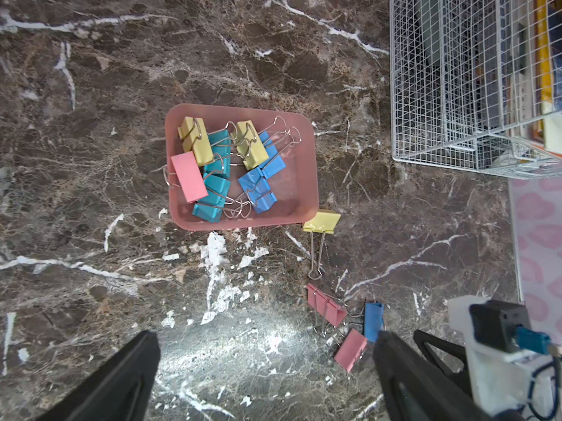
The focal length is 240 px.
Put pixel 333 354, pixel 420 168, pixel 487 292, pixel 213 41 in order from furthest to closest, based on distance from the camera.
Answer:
pixel 487 292
pixel 420 168
pixel 333 354
pixel 213 41

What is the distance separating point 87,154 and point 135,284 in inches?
5.77

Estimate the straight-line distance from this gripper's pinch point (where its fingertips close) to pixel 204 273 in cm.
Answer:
21.7

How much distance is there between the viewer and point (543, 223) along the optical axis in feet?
1.905

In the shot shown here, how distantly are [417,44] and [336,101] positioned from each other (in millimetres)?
216

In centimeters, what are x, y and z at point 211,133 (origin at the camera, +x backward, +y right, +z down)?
(-28.0, -8.5, -8.7)

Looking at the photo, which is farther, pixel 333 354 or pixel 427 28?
pixel 427 28

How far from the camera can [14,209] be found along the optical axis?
0.222 m

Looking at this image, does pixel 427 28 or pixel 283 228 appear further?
pixel 427 28

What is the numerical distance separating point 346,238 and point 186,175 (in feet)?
0.822

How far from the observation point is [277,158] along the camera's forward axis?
1.010 ft

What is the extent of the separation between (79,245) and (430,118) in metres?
0.573

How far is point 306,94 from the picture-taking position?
36.1 cm

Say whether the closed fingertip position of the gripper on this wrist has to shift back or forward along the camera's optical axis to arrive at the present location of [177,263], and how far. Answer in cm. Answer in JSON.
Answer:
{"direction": "forward", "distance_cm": 18.4}

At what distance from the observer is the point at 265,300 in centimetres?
32.0

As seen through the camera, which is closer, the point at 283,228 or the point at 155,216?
the point at 155,216

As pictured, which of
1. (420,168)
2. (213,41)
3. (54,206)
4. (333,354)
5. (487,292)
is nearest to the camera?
(54,206)

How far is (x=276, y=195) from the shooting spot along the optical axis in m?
0.336

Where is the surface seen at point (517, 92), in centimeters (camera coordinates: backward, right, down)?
(-27.2, 25.5, -12.0)

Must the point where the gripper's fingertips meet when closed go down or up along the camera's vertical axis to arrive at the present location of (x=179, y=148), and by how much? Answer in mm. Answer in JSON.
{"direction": "up", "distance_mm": 116}

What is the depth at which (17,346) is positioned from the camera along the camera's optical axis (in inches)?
8.56

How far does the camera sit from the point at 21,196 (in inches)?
8.82

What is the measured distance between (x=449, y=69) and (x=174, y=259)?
17.45 inches

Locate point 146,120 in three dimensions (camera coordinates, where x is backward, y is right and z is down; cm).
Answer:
(-27.4, -16.2, -10.1)

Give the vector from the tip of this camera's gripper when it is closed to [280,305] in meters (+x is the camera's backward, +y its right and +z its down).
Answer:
(-0.233, 0.004, 0.073)

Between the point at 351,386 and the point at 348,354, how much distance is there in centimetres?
5.9

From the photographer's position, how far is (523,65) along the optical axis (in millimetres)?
270
